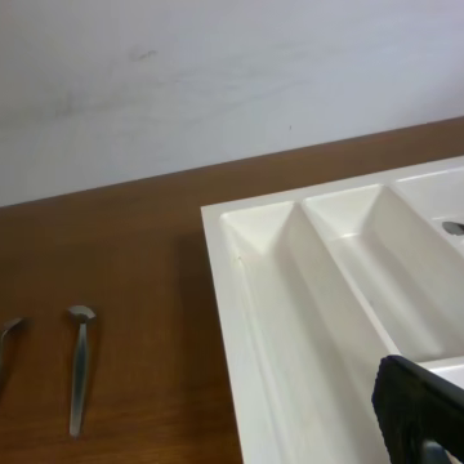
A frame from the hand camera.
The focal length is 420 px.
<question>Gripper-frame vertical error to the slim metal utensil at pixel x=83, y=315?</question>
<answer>down: 16.7 cm</answer>
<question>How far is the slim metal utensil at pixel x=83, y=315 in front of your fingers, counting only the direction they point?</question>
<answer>about 24.4 cm</answer>
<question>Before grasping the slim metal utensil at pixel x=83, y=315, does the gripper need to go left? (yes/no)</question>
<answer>yes</answer>
